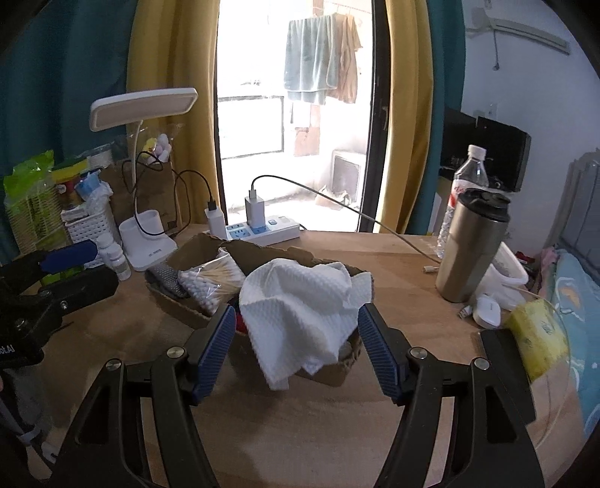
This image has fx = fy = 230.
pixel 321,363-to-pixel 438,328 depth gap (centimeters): 9.9
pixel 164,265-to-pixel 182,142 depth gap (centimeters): 21.9
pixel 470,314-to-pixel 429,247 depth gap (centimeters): 16.1
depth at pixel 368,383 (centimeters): 21.0
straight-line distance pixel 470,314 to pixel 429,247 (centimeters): 19.0
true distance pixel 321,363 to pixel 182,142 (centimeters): 55.1
